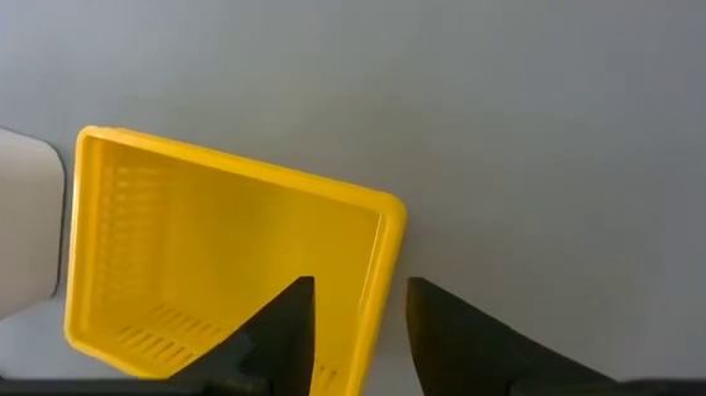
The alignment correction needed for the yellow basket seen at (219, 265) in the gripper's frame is 7.8 centimetres left and 6.1 centimetres down.
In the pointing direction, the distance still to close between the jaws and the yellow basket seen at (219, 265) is 14.3 centimetres.
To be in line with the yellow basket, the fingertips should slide 7.8 centimetres left.
